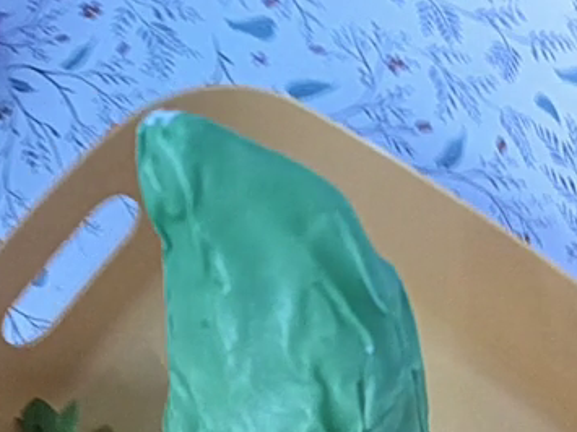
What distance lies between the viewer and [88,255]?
30.1cm

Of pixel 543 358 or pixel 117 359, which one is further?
pixel 117 359

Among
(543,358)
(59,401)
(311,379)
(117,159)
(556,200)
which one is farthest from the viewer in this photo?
(556,200)

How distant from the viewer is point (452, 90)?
33.5 centimetres

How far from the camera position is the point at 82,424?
0.873 ft

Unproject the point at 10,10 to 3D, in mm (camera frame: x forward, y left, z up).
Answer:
(361, 211, 151)

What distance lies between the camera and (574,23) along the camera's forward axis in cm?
35.5

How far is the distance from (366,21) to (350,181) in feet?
0.60

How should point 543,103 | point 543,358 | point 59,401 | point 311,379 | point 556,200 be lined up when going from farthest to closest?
point 543,103
point 556,200
point 59,401
point 543,358
point 311,379

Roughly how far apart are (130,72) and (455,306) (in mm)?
243

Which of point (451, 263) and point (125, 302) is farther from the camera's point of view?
point (125, 302)

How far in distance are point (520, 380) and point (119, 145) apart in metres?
0.23

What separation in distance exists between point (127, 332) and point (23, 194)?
4.36 inches

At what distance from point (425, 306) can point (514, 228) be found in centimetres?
8.0

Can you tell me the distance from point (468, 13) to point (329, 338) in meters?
0.35

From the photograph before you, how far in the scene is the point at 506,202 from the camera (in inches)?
12.22

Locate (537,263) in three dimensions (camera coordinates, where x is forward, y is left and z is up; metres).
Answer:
(0.185, -0.089, -0.018)

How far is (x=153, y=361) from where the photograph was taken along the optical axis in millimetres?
280

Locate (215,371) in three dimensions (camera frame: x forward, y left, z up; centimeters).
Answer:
(6.5, 0.9, -1.9)

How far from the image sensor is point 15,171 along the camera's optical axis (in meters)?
0.32

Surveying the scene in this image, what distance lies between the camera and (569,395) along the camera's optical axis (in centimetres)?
24.2

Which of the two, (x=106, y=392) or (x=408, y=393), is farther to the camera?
(x=106, y=392)

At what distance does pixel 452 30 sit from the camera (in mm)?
351
